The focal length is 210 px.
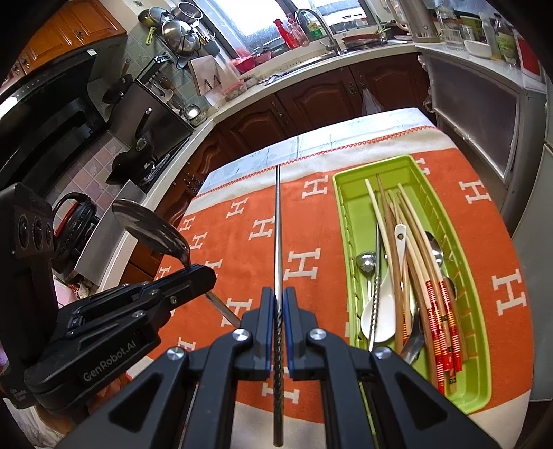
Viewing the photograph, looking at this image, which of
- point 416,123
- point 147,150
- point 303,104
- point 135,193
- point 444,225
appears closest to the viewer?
point 444,225

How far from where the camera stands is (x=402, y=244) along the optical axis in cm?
19.4

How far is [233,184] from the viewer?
0.513 meters

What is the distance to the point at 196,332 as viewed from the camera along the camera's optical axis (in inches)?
11.54

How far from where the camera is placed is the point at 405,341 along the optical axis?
0.482ft

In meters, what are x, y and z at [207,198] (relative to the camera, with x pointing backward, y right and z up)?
(-0.547, -0.190, 0.105)

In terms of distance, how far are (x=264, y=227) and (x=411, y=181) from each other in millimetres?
246

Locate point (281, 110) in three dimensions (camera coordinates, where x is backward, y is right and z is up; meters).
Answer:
(-0.880, 0.016, 0.601)

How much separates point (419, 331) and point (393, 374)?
0.137 metres

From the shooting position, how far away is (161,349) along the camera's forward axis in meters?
0.305

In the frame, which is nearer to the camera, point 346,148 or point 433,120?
point 346,148

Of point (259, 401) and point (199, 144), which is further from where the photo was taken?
point (199, 144)

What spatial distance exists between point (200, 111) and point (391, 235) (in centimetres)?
123.1

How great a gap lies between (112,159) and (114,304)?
1.208 metres

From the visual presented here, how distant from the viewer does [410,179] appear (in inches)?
9.79

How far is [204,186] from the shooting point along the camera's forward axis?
63.2 cm

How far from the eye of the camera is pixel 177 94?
92.1cm
